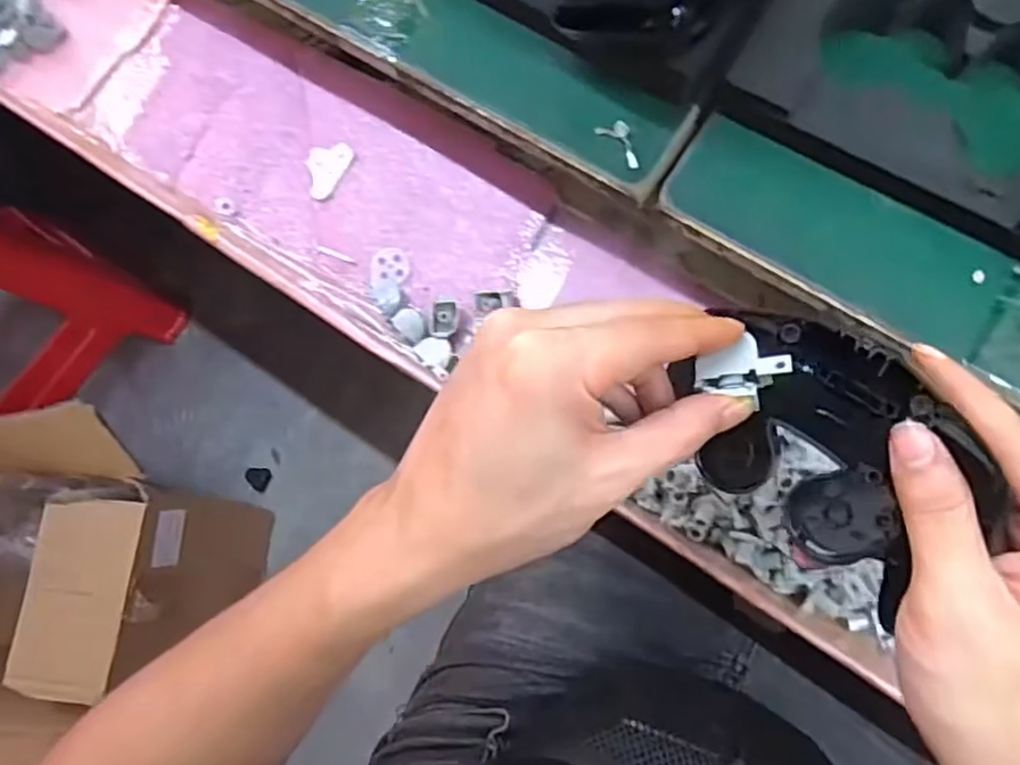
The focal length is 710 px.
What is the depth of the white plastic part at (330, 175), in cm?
53.5
